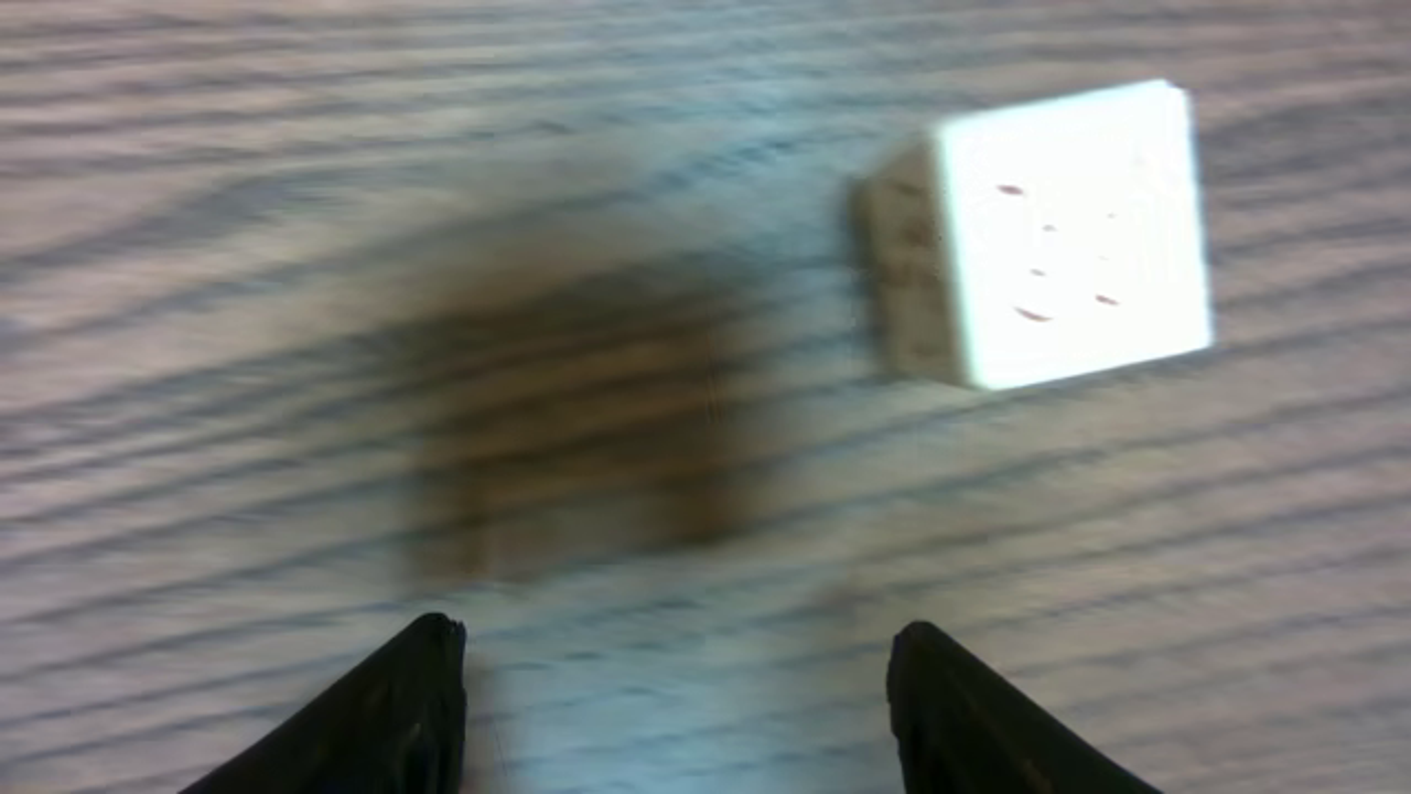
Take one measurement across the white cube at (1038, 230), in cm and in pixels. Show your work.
Real span ≈ 3.1 cm
Endpoints: (1017, 107), (1065, 376)
Apparent span = √((1065 - 1017)² + (376 - 107)²) = 273 px
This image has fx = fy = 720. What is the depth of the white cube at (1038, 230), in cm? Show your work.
Depth = focal length × real span / apparent span = 720 × 3.1 / 273 = 8.2 cm
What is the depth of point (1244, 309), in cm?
11.5
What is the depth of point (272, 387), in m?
0.107
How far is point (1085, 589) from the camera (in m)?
0.119
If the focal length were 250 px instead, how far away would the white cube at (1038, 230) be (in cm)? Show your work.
Depth = focal length × real span / apparent span = 250 × 3.1 / 273 = 2.8 cm
